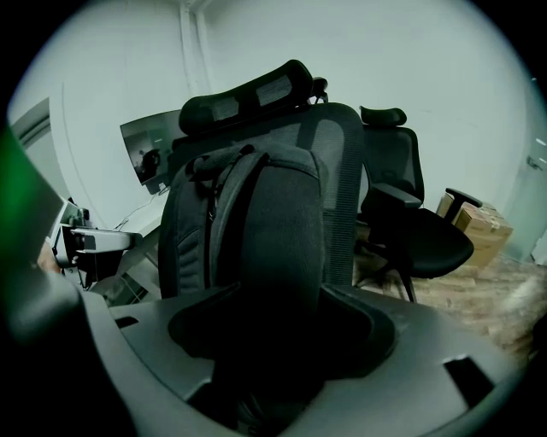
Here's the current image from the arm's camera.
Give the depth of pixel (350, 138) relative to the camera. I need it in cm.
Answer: 24 centimeters
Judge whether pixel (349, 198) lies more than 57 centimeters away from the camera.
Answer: No
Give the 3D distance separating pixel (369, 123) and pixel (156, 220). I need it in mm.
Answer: 1308 millimeters
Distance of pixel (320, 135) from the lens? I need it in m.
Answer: 0.24 meters
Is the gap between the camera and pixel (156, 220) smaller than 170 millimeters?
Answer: No
